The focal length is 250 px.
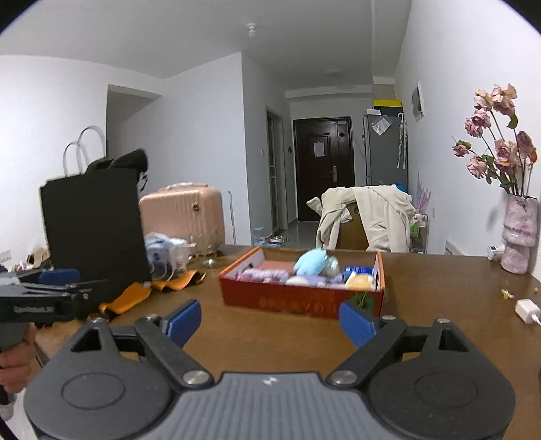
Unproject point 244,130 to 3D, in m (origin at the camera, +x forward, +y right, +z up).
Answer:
(2.859, -0.334, 1.402)

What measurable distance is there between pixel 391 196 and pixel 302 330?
3.440 feet

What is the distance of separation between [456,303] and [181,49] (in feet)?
11.342

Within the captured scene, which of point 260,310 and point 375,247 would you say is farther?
point 375,247

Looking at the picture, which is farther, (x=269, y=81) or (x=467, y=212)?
(x=269, y=81)

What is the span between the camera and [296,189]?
5056 mm

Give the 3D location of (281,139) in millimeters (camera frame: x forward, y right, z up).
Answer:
(4238, 184, 1881)

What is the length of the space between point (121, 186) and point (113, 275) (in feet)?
0.729

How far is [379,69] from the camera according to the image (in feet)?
8.939

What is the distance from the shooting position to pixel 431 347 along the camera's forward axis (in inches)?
2.50

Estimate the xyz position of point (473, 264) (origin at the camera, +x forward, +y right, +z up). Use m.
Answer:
(0.618, 0.650, -0.064)

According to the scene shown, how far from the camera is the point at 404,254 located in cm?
76.6

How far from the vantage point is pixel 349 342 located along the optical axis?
0.383 metres

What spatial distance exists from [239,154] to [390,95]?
2.464m

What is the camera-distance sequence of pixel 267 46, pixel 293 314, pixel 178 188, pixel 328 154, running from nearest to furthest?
pixel 293 314 → pixel 178 188 → pixel 267 46 → pixel 328 154

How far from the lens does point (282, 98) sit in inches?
162.80

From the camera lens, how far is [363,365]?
6.2 centimetres

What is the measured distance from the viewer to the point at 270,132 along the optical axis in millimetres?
3920

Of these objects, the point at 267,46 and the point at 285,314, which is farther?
the point at 267,46

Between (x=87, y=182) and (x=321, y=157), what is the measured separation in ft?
15.591

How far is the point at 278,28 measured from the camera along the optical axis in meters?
2.026

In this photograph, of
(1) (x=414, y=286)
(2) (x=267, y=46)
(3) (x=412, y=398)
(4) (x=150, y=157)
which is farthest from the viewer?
(4) (x=150, y=157)

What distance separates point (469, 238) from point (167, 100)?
3913 mm
